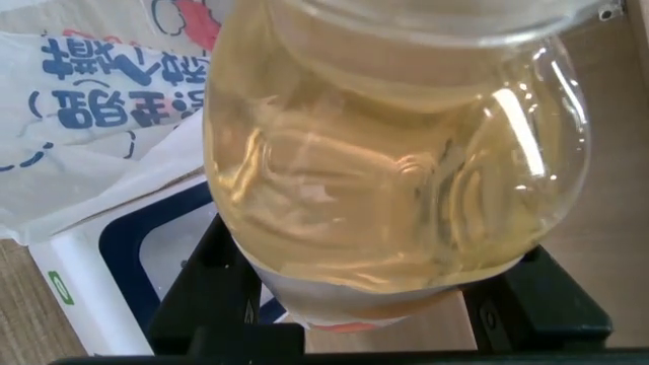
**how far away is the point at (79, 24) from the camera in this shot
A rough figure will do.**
That's 0.20 metres.

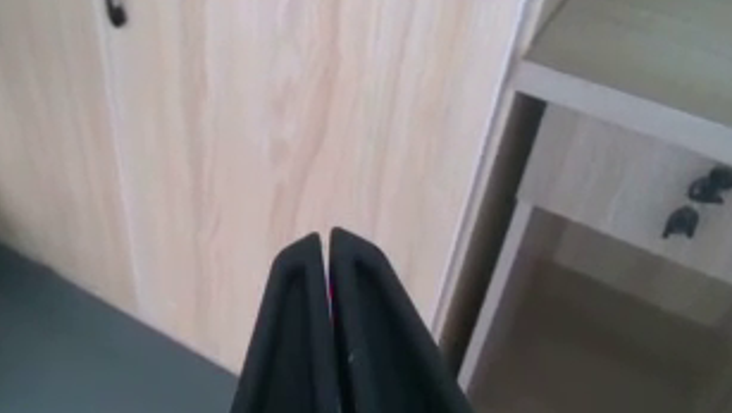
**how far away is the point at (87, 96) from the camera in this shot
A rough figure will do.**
That's 0.85 metres.

